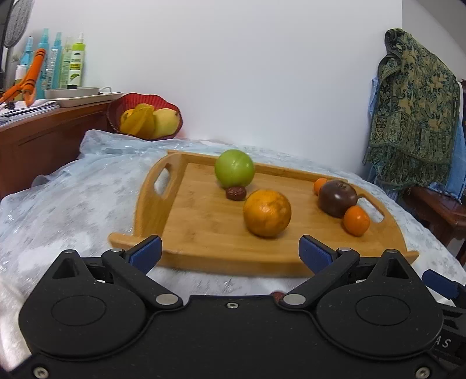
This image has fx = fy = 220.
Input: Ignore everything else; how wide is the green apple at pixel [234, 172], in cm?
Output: Around 5.9 centimeters across.
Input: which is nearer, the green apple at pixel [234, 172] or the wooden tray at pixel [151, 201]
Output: The wooden tray is in front.
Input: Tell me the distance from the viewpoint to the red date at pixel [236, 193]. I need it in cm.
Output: 30.1 centimeters, roughly.
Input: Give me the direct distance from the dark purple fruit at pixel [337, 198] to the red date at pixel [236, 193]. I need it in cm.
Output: Estimated: 15.3 centimeters.
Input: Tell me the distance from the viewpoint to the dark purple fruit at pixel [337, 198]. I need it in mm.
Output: Close to 300 millimeters.
